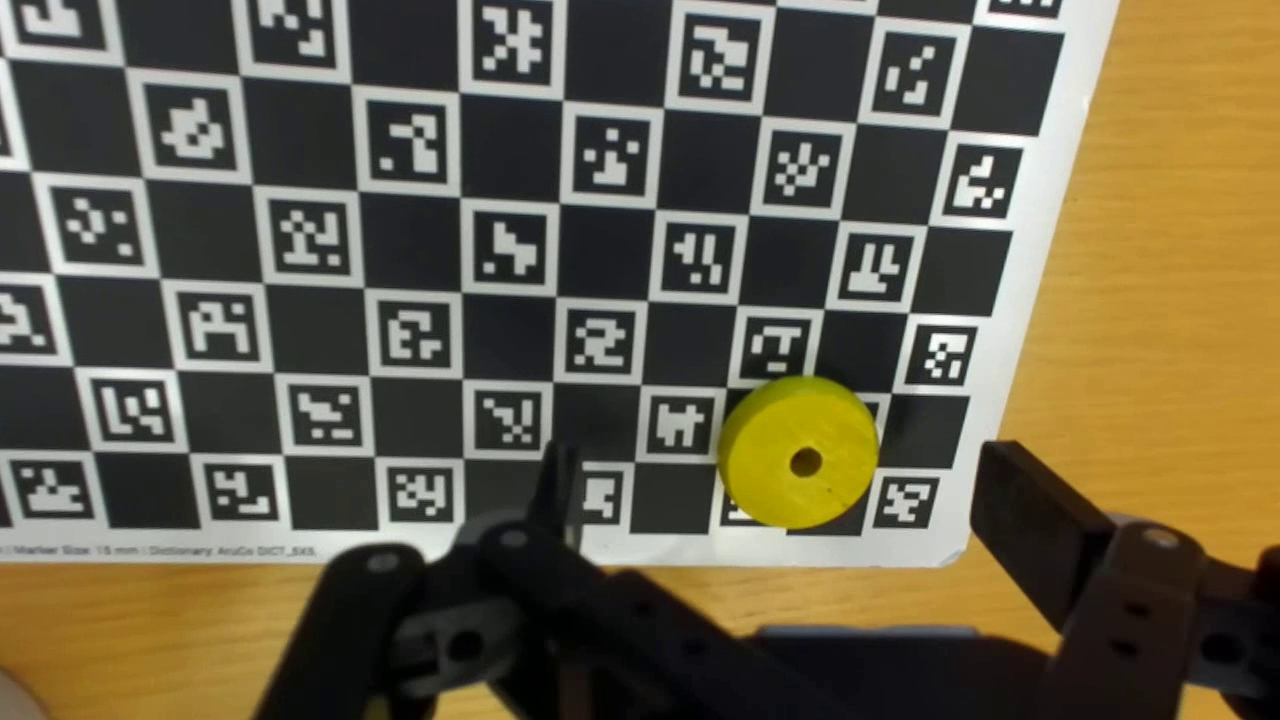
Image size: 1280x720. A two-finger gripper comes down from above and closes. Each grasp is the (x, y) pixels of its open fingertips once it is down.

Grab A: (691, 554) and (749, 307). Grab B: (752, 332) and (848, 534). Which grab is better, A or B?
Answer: B

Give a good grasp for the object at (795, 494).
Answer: [[684, 504], [903, 381]]

